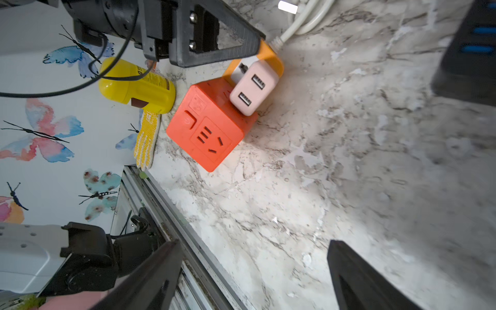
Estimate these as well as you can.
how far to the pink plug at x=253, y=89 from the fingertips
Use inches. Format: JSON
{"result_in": 4.6}
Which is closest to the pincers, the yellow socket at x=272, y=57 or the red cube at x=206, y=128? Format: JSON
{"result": "red cube"}
